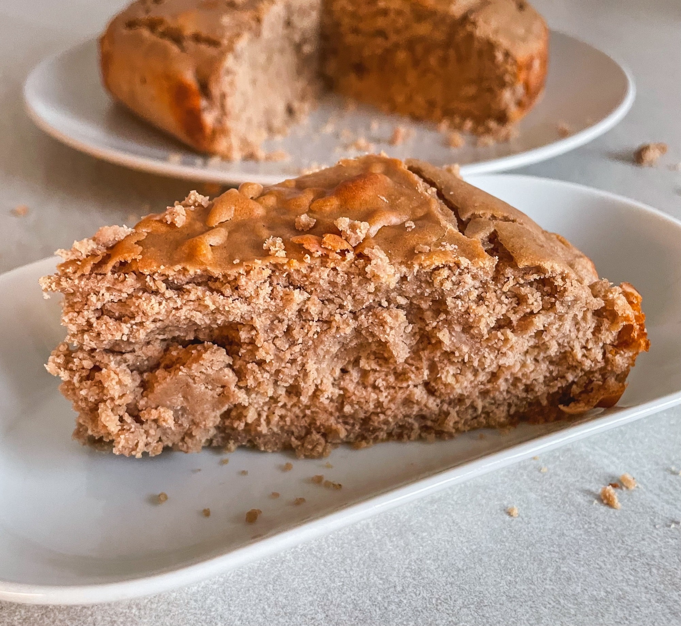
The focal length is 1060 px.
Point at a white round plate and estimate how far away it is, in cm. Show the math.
Pixel: (322, 141)
Endpoints: (40, 125), (628, 109)
Size in pixels = sqrt((628 - 40)**2 + (125 - 109)**2) = 588 px
True size ~ 24.0 cm
Distance = focal length * true size / size in pixels = 1060 * 24.0 / 588 = 43.3 cm
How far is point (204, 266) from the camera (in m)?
0.25
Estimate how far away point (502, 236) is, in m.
0.27
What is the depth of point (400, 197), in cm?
27.2
